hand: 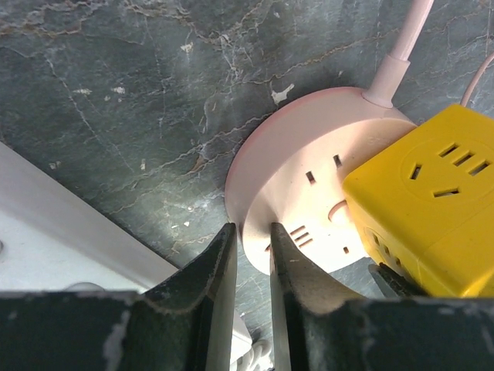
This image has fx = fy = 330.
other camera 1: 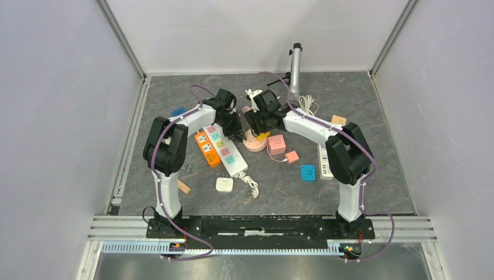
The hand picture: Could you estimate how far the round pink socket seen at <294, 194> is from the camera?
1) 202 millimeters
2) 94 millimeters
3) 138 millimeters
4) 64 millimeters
3) 138 millimeters
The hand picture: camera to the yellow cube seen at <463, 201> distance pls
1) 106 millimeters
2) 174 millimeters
1) 106 millimeters
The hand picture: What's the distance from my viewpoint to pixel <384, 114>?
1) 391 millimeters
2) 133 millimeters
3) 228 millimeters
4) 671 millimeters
2) 133 millimeters
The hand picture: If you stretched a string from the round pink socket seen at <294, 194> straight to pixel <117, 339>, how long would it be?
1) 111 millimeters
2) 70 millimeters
1) 111 millimeters
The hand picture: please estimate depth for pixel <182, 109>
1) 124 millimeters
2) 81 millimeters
1) 124 millimeters
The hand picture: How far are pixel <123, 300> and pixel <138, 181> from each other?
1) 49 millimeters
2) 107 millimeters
2) 107 millimeters
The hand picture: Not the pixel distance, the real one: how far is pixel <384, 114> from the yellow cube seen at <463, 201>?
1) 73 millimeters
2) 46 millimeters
2) 46 millimeters
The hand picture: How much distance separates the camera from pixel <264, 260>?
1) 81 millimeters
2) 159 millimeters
2) 159 millimeters
